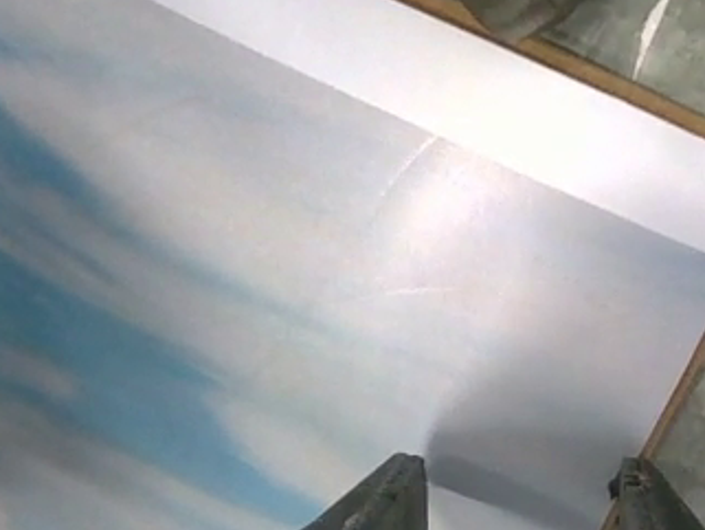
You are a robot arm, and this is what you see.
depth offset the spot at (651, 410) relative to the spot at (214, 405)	-41 mm
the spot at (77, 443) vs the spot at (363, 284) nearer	The spot at (363, 284)
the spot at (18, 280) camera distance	189 mm
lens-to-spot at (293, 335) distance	163 mm
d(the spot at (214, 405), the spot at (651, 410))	79 mm
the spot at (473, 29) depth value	133 mm
